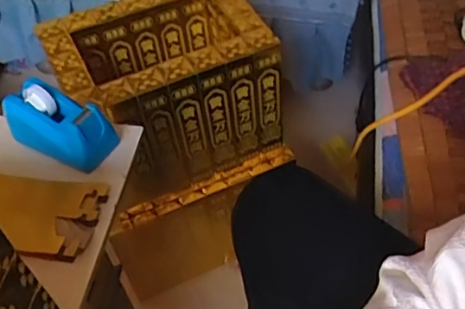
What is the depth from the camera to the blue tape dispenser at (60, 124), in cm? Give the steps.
Opposite edges: (3, 99), (114, 150)
True size across the line of sight ≈ 12.7 cm
Size in the image = √((114 - 3)² + (150 - 99)²) = 122 px
Focal length ≈ 540 px
Depth = focal length × true size / size in the image = 540 × 12.7 / 122 = 56.2 cm
